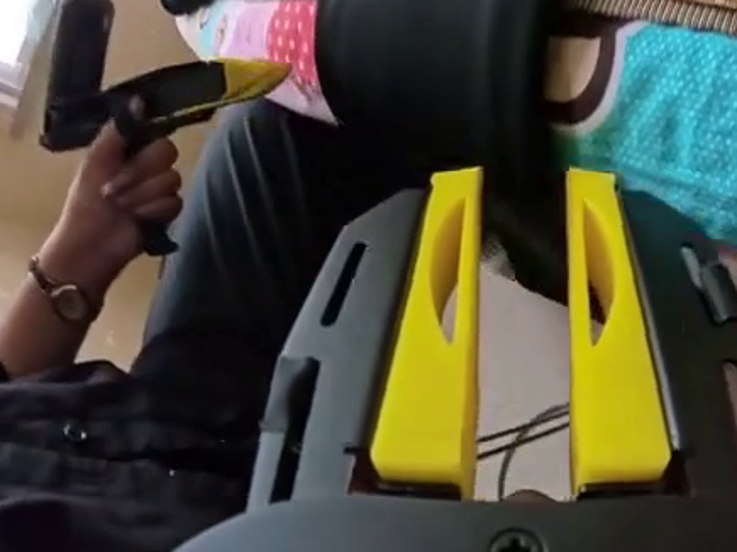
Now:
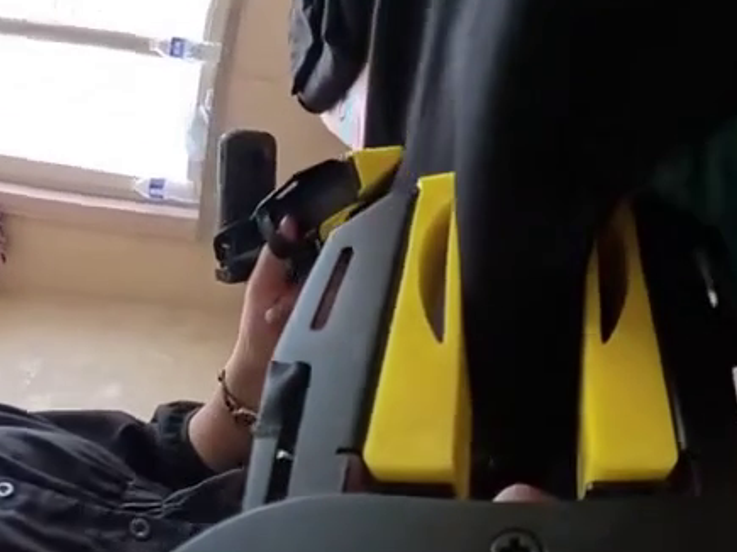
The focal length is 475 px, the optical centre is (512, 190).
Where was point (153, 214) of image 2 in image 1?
out of view
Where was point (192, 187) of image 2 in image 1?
[19, 70]
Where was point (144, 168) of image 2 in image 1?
out of view
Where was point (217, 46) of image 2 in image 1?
out of view
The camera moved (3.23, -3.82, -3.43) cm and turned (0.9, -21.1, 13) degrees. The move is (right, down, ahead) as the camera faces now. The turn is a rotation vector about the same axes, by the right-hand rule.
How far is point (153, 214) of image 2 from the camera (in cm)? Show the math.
Same point in image 1: out of view, so can't triangulate
Estimated depth ≈ 141.3 cm
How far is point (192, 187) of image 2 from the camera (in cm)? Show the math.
Same point in image 1: (19, 70)
Lens distortion: too large to triangulate
Estimated depth ≈ 152.8 cm
